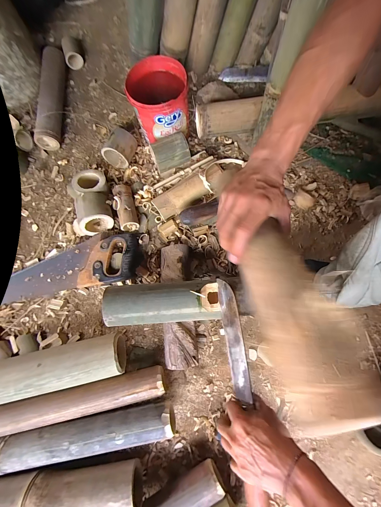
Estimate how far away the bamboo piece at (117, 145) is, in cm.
59.0
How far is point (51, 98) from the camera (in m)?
0.616
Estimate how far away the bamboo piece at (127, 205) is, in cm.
54.4
